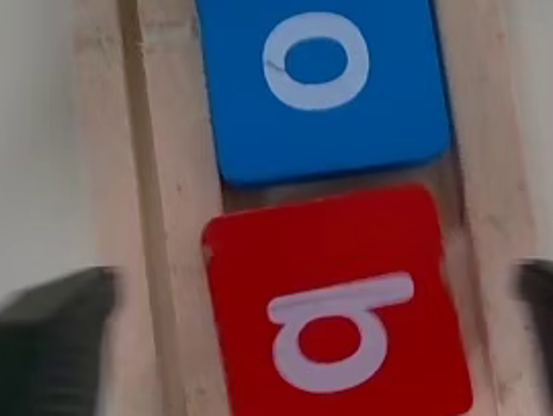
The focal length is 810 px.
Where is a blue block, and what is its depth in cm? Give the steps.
Pixel: (318, 33)
Endpoints: (207, 77), (437, 44)
Size in the image = √((437 − 207)² + (77 − 44)²) = 232 px
Physical size ≈ 3.1 cm
Depth = focal length × physical size ÷ size in the image = 810 × 3.1 ÷ 232 = 10.8 cm
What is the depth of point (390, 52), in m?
0.108
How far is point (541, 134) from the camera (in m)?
0.117
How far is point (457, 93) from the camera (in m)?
0.112
